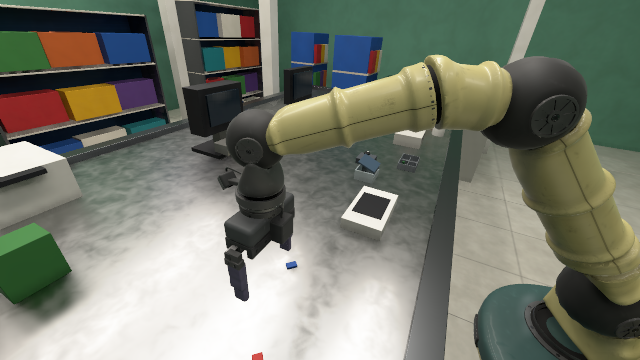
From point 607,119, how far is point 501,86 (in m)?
6.51

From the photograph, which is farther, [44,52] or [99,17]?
[99,17]

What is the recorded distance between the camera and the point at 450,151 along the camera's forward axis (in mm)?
1699

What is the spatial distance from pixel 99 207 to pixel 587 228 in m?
1.44

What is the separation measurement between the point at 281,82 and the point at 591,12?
6037 mm

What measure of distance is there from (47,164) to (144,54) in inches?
113.16

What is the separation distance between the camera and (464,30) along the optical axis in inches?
195.11

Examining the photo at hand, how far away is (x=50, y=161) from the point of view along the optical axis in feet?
3.36

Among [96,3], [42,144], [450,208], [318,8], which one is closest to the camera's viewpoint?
[450,208]

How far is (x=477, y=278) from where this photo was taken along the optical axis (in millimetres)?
1988

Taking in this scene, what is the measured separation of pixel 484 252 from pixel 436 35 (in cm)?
458.7

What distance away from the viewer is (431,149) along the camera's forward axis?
182.1 cm

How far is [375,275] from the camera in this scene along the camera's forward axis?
850 mm

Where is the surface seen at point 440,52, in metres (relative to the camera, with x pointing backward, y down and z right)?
(-5.265, -2.511, 2.373)

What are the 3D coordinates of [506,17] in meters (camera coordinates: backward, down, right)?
(-4.626, -2.812, 3.227)

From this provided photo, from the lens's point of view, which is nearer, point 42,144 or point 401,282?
point 401,282

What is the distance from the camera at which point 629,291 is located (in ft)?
1.22

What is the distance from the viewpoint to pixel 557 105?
252 millimetres

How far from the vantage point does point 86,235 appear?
940 mm

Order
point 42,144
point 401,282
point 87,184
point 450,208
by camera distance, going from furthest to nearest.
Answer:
point 42,144
point 87,184
point 450,208
point 401,282

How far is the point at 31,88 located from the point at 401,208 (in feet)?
12.19

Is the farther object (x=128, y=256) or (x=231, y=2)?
(x=231, y=2)

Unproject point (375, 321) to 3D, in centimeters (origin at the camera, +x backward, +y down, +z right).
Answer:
(-71.4, 37.8, 14.8)
